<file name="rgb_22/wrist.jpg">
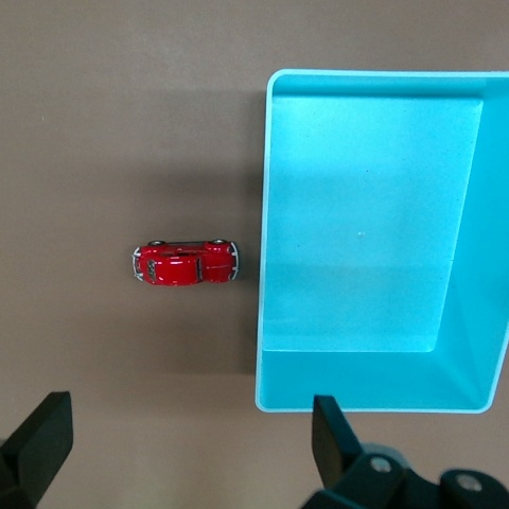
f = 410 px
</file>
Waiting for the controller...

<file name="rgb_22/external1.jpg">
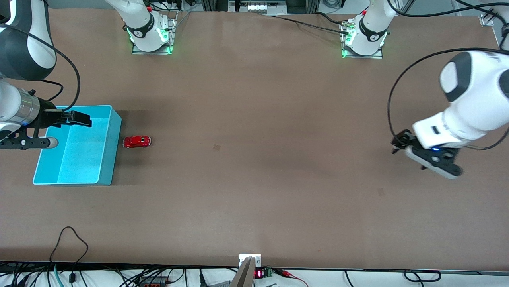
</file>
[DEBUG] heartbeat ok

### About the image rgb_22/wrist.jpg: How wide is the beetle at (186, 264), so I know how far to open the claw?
roughly 1.9 in

